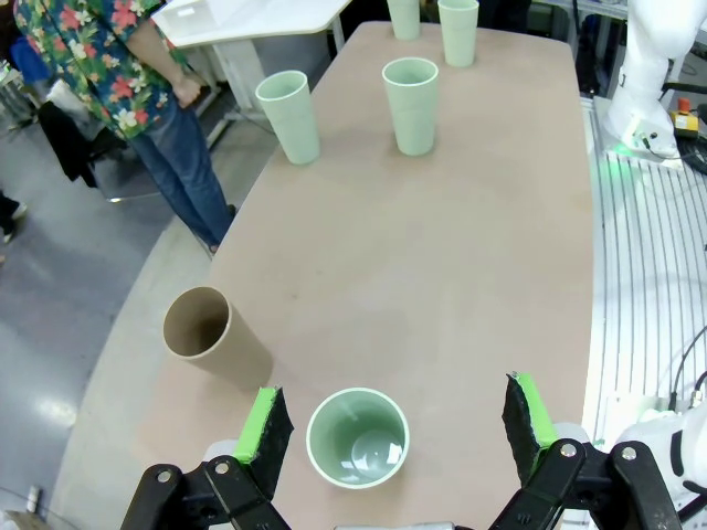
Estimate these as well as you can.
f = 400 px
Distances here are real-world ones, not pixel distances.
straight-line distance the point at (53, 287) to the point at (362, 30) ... 2.223 m
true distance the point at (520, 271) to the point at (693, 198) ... 0.631 m
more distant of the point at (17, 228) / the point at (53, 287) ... the point at (17, 228)
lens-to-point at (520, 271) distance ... 0.551 m
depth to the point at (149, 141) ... 1.224 m
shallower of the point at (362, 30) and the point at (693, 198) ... the point at (693, 198)
